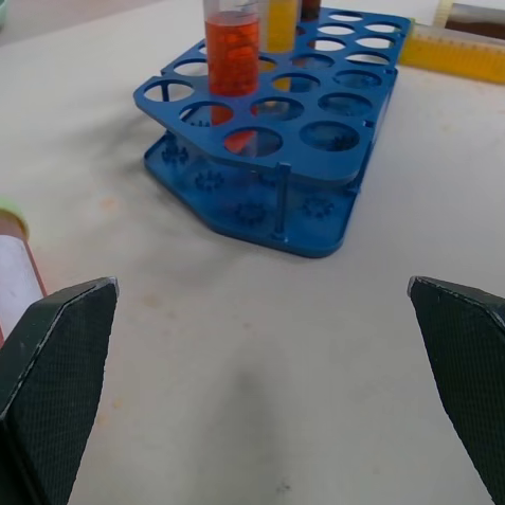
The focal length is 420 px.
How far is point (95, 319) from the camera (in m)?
0.088
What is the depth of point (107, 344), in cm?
9.4
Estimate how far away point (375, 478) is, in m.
0.128
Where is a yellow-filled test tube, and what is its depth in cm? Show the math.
Position in the image: (458, 53)
Opposite edges: (466, 77), (475, 35)
Apparent size = sqrt((475 - 466)^2 + (77 - 35)^2) = 43 px
Physical size ≈ 3.3 cm
Distance = focal length * physical size / apparent size = 420 * 3.3 / 43 = 32.2 cm
